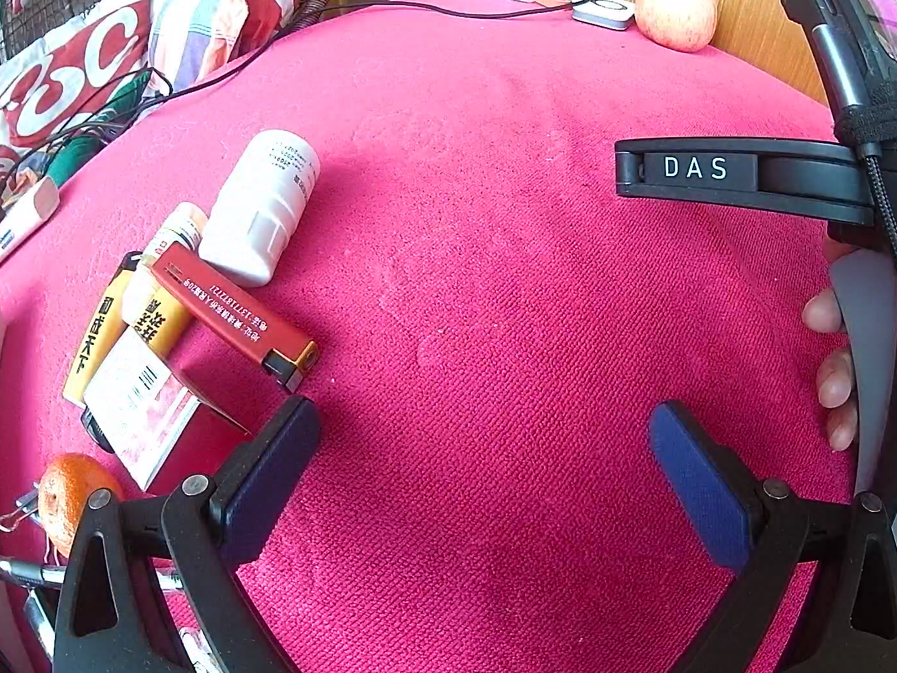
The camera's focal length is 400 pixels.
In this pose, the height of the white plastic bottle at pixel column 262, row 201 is 1.5 inches.
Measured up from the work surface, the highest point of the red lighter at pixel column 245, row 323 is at 0.9 inches.
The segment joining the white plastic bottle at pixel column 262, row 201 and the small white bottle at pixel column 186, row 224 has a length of 2.2 inches.
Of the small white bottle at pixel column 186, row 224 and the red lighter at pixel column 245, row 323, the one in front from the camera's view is the red lighter.
